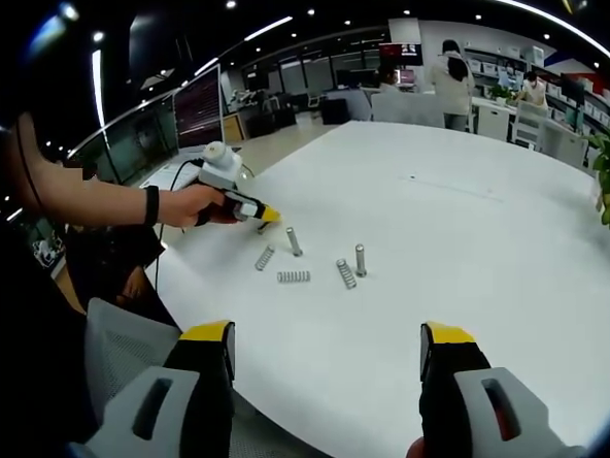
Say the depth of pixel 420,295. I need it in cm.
26.4 centimeters or so.
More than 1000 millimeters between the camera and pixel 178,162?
no
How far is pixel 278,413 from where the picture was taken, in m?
Depth: 0.186 meters.
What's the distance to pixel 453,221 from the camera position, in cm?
Maybe 35.6 centimeters.
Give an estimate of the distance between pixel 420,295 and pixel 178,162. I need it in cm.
It's about 74.9 centimeters.
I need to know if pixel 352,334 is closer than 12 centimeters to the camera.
no
